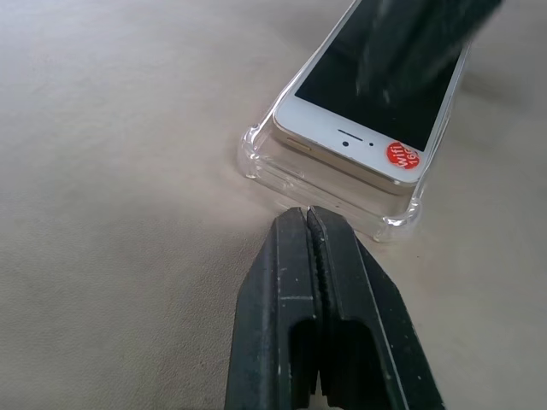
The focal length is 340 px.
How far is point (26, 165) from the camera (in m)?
0.116
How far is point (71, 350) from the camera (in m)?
0.085
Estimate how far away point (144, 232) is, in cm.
10.4
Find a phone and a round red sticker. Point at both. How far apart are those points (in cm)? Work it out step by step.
Phone: pixel (382, 144), depth ≈ 11.1 cm
Round red sticker: pixel (403, 157), depth ≈ 10.9 cm
Gap across the image ≈ 0.8 cm
Depth gap = 11.1 − 10.9 = 0.2 cm
Distance = √(gap across the image² + depth gap²) = √(0.8² + 0.2²) = 0.8 cm
